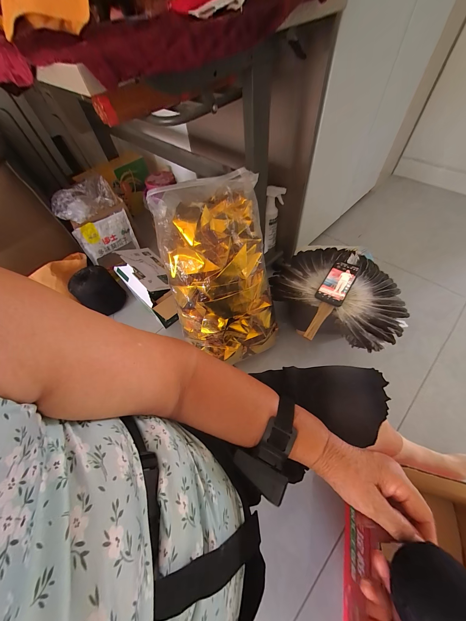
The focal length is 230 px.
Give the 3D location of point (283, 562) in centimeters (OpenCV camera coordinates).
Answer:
(11.7, 58.8, 52.9)

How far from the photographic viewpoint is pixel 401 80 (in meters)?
0.788

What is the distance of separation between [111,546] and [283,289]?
24.54 inches

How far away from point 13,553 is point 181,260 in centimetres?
46.3

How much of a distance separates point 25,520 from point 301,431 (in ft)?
0.818

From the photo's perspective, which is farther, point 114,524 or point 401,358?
point 401,358

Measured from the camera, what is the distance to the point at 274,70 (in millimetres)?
499

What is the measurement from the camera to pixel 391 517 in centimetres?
22.7

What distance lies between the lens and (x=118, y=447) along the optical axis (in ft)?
0.661

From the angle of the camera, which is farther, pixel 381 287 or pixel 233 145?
pixel 233 145

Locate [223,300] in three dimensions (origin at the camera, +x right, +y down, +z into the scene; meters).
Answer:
(-0.024, -0.025, 0.566)

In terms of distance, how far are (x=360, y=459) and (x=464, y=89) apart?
1.680m

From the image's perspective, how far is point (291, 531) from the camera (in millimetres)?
580

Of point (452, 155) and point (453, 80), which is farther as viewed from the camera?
point (452, 155)

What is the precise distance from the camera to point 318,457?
10.33 inches

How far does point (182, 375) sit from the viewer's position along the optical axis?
0.286 metres

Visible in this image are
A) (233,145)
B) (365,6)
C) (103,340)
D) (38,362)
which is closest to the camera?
(38,362)

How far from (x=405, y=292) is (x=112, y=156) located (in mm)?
1486

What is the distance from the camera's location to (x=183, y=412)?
29.7cm

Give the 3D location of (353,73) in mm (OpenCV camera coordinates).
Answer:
(351, -690, 662)

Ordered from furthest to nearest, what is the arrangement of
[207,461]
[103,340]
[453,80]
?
[453,80]
[207,461]
[103,340]

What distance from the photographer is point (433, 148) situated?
3.953 ft

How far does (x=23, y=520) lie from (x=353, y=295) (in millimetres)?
699
